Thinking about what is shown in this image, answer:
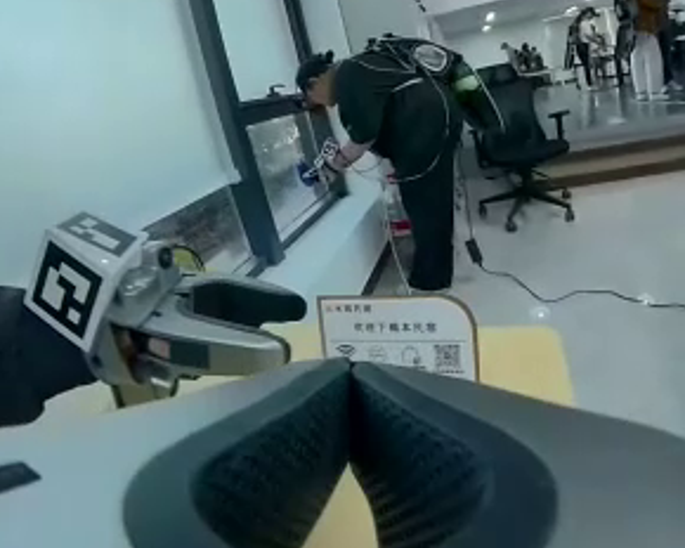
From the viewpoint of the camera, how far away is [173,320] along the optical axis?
233 mm

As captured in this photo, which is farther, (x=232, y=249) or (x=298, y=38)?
(x=298, y=38)

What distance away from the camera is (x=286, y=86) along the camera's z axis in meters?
1.796

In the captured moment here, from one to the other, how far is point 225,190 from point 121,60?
66.2 centimetres

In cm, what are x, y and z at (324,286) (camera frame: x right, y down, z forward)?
(-7.0, 5.3, 142.4)

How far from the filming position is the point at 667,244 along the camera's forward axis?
1411 millimetres

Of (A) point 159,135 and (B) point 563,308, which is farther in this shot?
(B) point 563,308

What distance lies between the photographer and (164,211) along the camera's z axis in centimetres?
113.4

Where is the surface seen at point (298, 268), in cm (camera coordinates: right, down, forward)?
(-18.2, -2.2, 149.2)

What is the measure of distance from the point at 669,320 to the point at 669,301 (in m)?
0.117

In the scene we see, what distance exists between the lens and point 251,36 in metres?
1.492

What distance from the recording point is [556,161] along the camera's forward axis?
243.4 cm

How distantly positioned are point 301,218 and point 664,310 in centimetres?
176.0

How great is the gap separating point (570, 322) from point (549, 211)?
1.137 meters

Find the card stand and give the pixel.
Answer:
(400, 336)

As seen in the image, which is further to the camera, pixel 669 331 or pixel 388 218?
pixel 388 218

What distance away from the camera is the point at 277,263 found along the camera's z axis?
5.165 feet

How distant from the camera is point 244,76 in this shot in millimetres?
1474
